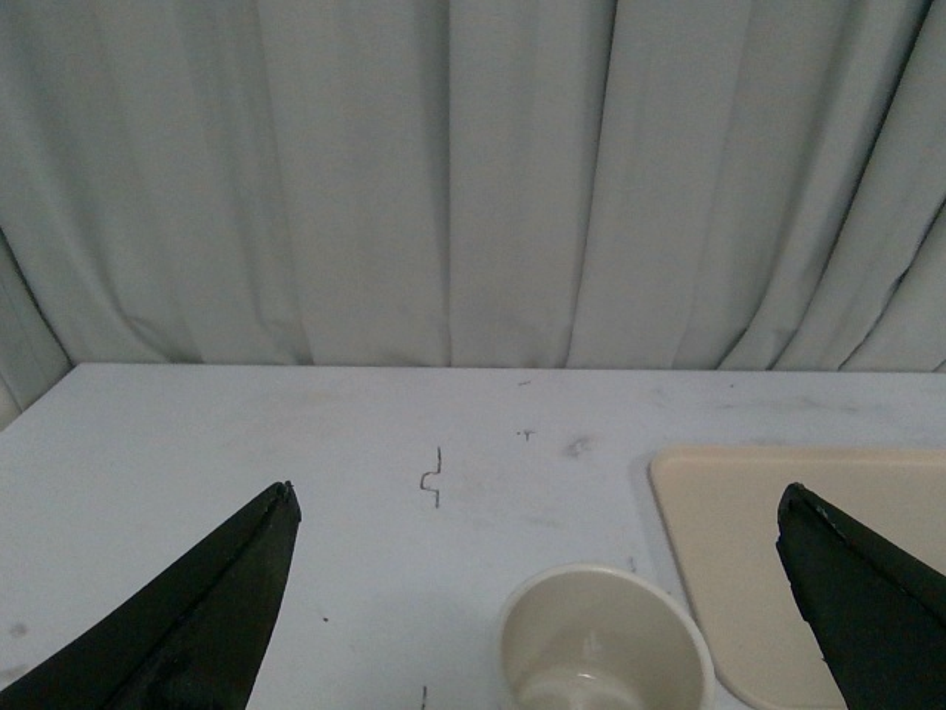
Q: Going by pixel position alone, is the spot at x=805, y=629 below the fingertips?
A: Yes.
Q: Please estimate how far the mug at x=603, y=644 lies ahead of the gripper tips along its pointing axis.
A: Still 4.7 in.
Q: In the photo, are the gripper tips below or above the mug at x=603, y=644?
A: The gripper tips appear above the mug at x=603, y=644 in the photo.
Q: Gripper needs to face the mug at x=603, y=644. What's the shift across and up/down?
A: The move is 2.4 in to the right and 8.6 in down.
